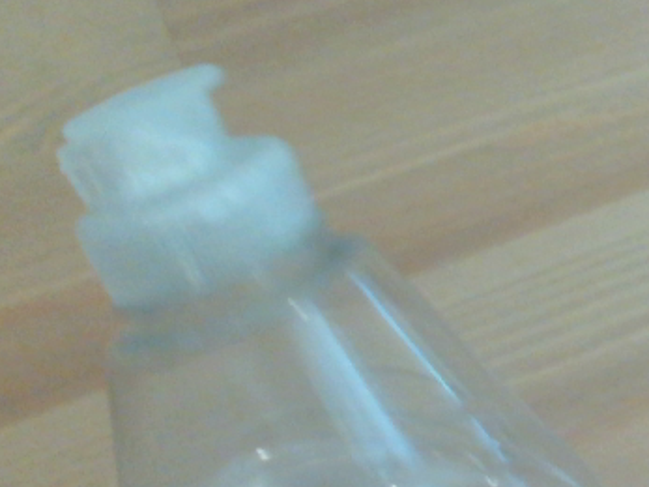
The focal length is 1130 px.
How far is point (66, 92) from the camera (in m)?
0.367
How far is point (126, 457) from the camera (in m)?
0.316
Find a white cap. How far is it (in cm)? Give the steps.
Pixel: (180, 195)
Opposite edges: (78, 228), (287, 144)
Size in the image = √((287 − 78)² + (228 − 144)²) = 225 px
Physical size ≈ 6.9 cm
Depth = focal length × physical size ÷ size in the image = 1130 × 6.9 ÷ 225 = 34.7 cm
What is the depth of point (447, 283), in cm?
34.5
